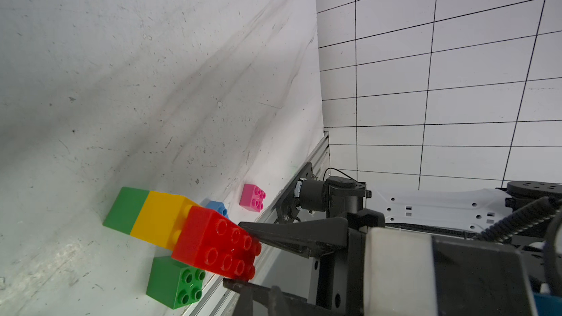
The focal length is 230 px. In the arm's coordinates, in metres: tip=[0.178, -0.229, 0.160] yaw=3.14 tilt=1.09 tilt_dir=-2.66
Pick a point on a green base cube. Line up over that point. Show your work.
Green base cube: pixel (174, 288)
Going straight down, the gripper lands at: (84, 237)
Gap right in the image ~ 0.051 m
Gap up in the image ~ -0.051 m
Image right, in the arm's axes = (cos(yaw), sin(yaw)) = (cos(3.14), sin(3.14)) = (-1.000, 0.002)
Image up, in the arm's axes = (-sin(yaw), cos(yaw)) = (-0.002, -1.000)
Move = gap right * image right + gap up * image up = 0.051 * (-1.000, 0.002) + (-0.051) * (-0.002, -1.000) = (-0.051, 0.051) m
Target = tip + move = (0.178, -0.229) + (-0.051, 0.051) = (0.127, -0.178) m
Distance to move = sqrt((-0.051)**2 + 0.051**2) = 0.072 m
Lined up already (within 0.02 m)? 0.072 >= 0.02, so no
